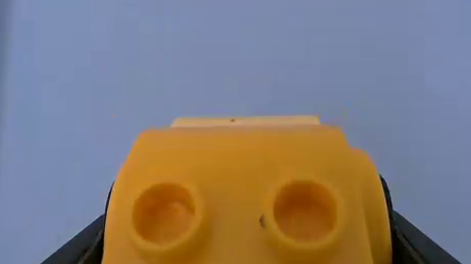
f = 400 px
Please find the distance between the yellow lego block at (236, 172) and the gripper's fingertips. Roughly is fine.
3 centimeters
